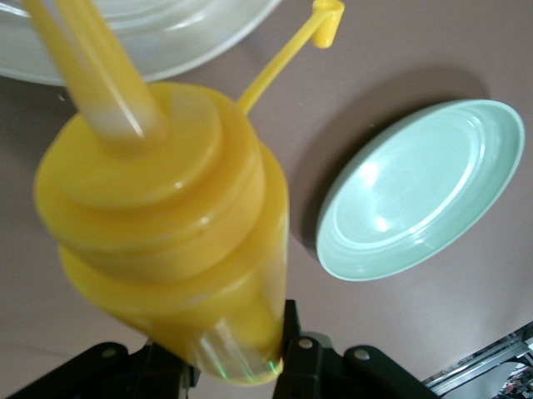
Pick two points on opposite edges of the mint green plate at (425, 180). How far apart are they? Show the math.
Physical size ≈ 19.0 cm
Edges: (324, 267), (509, 107)
Apparent size = √((509 - 324)² + (267 - 107)²) = 245 px
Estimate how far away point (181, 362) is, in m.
0.11
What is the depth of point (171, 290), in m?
0.07
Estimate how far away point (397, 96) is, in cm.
22.5
